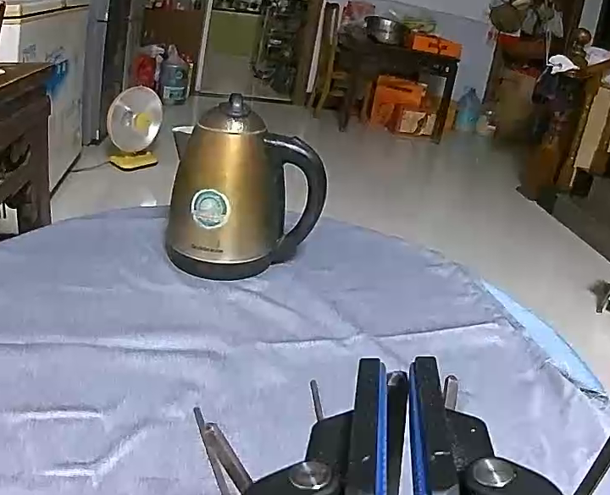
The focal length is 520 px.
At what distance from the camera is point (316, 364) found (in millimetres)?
570

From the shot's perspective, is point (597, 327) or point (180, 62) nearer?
point (597, 327)

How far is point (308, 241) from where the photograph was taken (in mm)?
848

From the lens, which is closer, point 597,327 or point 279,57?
point 597,327

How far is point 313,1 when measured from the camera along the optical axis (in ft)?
14.70

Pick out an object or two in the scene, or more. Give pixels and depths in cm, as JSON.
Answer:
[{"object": "grey cloth", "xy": [49, 378], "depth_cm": 47.8}]

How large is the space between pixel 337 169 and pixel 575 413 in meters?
2.72

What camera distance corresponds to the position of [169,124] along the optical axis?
138.94 inches

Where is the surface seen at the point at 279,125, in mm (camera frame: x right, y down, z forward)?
(-210, -925, 3904)

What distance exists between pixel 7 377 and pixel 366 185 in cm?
261.9

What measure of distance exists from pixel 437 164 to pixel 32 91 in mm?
3124

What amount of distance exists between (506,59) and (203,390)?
519.1 cm

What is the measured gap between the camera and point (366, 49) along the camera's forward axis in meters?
4.12

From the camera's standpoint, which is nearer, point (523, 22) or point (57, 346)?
point (57, 346)

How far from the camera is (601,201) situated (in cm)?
287.0

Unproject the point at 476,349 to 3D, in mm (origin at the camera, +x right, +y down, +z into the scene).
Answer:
(215, 132, 626)

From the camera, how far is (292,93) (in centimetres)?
481.6

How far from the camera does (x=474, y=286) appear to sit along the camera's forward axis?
781 mm
